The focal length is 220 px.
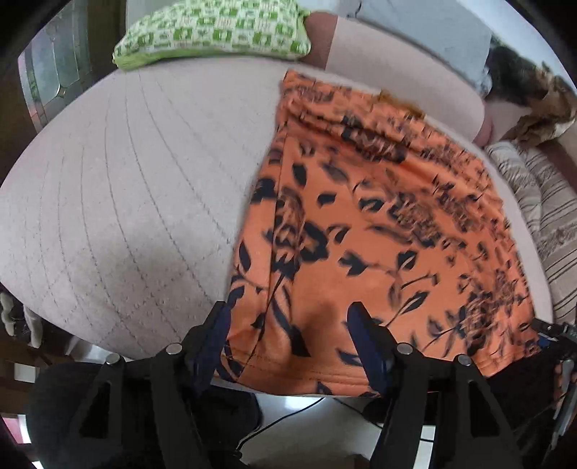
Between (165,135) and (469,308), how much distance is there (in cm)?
36.6

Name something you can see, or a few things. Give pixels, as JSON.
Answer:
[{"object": "striped cushion", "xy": [541, 201]}, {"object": "folded green-and-white patterned cloth", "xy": [213, 32]}]

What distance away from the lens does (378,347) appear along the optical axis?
2.89 inches

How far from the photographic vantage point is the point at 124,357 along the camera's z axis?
0.094 meters

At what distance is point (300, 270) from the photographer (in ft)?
0.475

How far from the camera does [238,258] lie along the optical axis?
0.132 m

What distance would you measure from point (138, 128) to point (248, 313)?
0.252 meters

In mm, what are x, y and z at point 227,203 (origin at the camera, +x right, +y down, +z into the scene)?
(-46, -34, 162)

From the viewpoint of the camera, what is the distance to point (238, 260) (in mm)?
132

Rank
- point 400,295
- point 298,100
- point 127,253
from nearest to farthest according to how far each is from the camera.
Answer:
1. point 127,253
2. point 400,295
3. point 298,100

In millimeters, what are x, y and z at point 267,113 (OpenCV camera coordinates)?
(-27, -172, 245)

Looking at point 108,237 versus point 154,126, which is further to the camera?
point 154,126

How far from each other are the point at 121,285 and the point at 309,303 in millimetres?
126

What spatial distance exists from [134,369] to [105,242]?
11.3cm

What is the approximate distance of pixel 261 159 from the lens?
19.5 centimetres

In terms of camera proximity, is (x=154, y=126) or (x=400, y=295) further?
(x=154, y=126)

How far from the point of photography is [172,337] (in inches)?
4.33

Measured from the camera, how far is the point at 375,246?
16.5 centimetres
